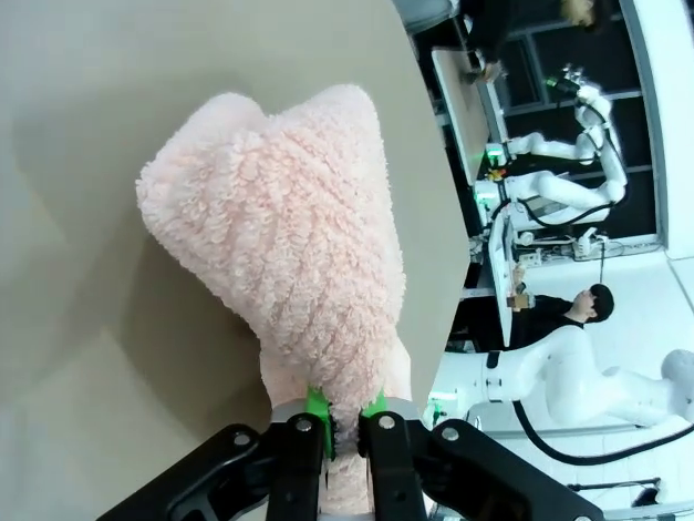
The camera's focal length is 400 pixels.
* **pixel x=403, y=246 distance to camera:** 52.4cm.
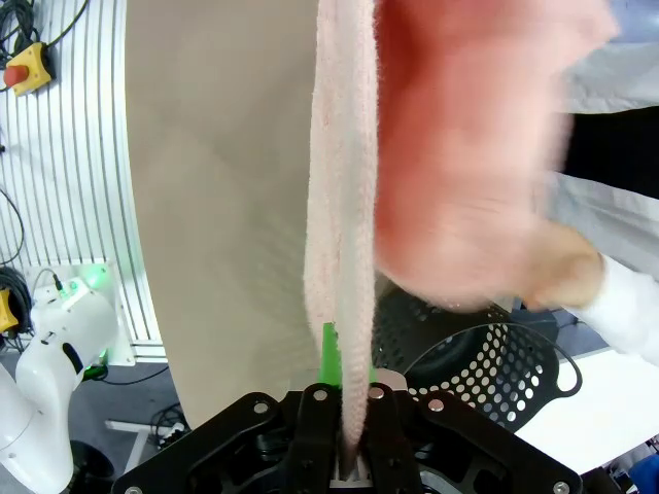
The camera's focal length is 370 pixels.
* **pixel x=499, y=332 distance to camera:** 54.8cm.
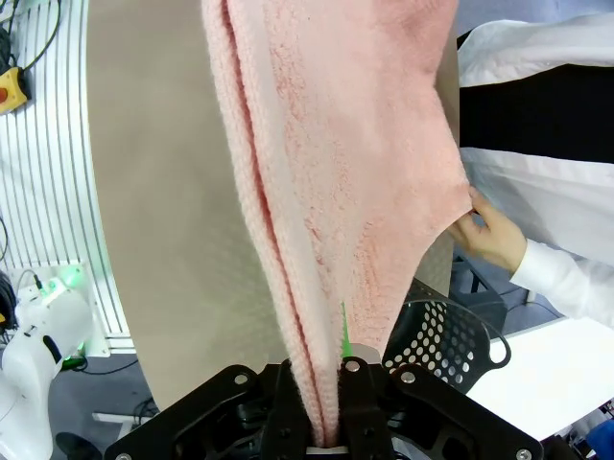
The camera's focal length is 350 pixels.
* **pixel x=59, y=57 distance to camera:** 50.6cm.
